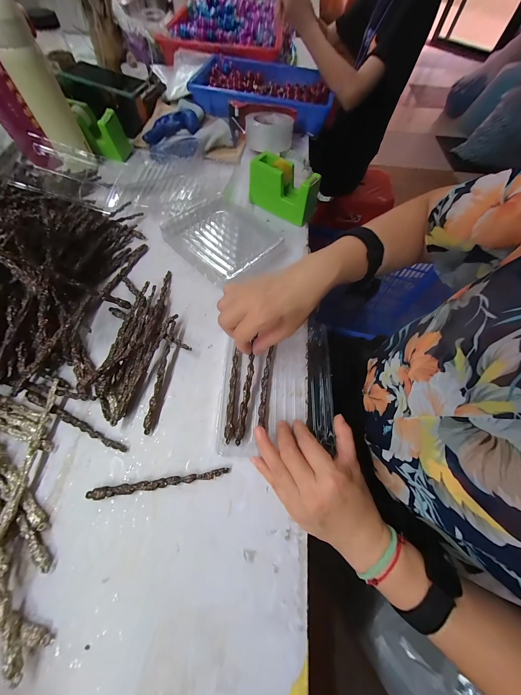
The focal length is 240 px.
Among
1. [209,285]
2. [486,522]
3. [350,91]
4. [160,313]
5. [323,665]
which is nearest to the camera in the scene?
[486,522]

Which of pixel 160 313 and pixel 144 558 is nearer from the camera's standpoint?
pixel 144 558

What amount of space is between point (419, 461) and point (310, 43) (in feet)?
3.072

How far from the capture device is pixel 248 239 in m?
0.441

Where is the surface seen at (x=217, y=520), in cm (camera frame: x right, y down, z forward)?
(-4.7, 18.9, 26.1)

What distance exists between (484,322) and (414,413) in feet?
0.317

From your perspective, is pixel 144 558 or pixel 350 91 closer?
pixel 144 558

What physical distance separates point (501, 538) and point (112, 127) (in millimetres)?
812

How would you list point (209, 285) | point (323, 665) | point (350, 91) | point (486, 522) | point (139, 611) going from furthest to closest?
point (323, 665), point (350, 91), point (209, 285), point (139, 611), point (486, 522)

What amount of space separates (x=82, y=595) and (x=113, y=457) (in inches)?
4.78

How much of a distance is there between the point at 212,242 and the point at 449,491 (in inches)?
18.06

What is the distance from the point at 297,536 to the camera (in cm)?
25.6

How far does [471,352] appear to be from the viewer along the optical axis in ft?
0.644

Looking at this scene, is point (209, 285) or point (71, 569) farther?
point (209, 285)

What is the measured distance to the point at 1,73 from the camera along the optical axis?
390 millimetres

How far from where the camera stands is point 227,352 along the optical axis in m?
0.347

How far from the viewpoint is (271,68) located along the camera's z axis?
67.7 cm

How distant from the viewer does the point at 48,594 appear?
0.750 ft

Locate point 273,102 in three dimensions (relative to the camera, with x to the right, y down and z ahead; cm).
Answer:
(3.1, -58.5, 56.8)

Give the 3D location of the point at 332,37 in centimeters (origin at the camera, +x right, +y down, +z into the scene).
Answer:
(22.6, -97.4, 74.8)

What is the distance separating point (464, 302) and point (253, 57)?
927 millimetres

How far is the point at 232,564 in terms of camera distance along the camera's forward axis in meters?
0.244

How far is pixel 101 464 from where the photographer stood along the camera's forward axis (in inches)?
10.86
